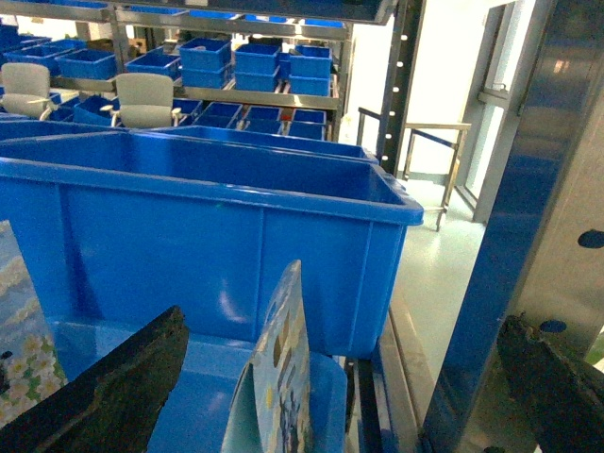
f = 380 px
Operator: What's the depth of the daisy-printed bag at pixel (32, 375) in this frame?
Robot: Approximately 29.7 cm.
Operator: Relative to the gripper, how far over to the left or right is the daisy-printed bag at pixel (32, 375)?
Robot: 23.2 cm left.
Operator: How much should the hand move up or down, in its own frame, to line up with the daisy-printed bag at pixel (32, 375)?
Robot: 17.6 cm down.
